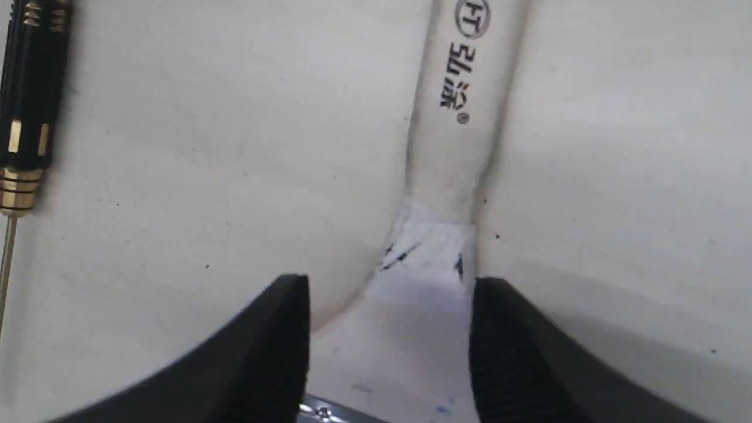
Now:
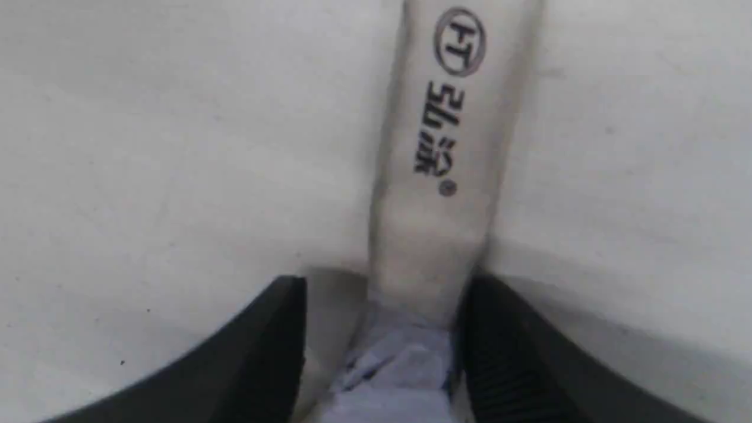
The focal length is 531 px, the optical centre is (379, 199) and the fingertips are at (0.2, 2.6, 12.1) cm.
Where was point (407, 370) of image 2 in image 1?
[429, 254]
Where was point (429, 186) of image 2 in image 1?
[450, 117]
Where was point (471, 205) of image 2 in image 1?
[479, 130]
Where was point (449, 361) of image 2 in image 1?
[460, 247]
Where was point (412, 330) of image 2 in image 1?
[433, 224]
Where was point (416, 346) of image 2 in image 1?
[436, 236]
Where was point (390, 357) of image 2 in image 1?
[417, 244]
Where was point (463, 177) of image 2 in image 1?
[473, 110]
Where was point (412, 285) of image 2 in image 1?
[435, 190]
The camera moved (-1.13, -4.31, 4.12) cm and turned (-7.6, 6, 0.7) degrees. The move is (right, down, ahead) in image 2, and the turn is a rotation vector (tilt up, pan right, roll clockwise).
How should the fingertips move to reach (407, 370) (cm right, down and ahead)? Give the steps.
In image 1: (429, 254)
Lens distortion: small
Corrected for the turn = (429, 254) rotated by (7.6, -6, -0.7) degrees = (373, 183)
Shift in y = 183 - 370 = -187 px
Pixels from centre = 183 - 199 = -16 px
Depth = (focal length × move down - pixels from centre × move ahead) / shift = (531 × (-4.31) - (-16) × 4.12) / (-187) = (-2288.61 - (-65.92)) / (-187) = -2222.69 / (-187) = 11.9 cm
Right of the camera = (x - centre x) × depth / focal length = (407 - 379) × 11.9 / 531 = 0.6 cm
Down from the camera = (y - centre y) × depth / focal length = (370 - 199) × 11.9 / 531 = 3.8 cm
Offset = (right, down, depth) - fingertips = (0.6, 3.8, 11.9) - (0.2, 2.6, 12.1) = (0.4, 1.2, -0.2) cm
Between the fingers? maybe
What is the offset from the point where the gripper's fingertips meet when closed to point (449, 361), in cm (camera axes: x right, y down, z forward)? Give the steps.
In image 1: (460, 247)
Lens distortion: small
Corrected for the turn = (460, 247) rotated by (7.6, -6, -0.7) degrees = (404, 176)
Shift in y = 176 - 361 = -185 px
Pixels from centre = 176 - 199 = -23 px
Depth = (focal length × move down - pixels from centre × move ahead) / shift = (531 × (-4.31) - (-23) × 4.12) / (-185) = (-2288.61 - (-94.76)) / (-185) = -2193.85 / (-185) = 11.9 cm
Right of the camera = (x - centre x) × depth / focal length = (449 - 379) × 11.9 / 531 = 1.6 cm
Down from the camera = (y - centre y) × depth / focal length = (361 - 199) × 11.9 / 531 = 3.6 cm
Offset = (right, down, depth) - fingertips = (1.6, 3.6, 11.9) - (0.2, 2.6, 12.1) = (1.4, 1.0, -0.2) cm
Between the fingers? yes
